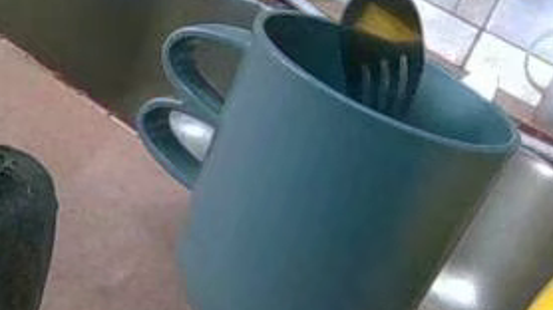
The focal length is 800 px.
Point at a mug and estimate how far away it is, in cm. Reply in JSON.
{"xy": [333, 205], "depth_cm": 21.8}
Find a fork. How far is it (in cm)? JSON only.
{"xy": [380, 46], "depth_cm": 26.7}
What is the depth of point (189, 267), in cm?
25.7
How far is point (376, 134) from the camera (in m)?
0.21
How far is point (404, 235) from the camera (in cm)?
22.2
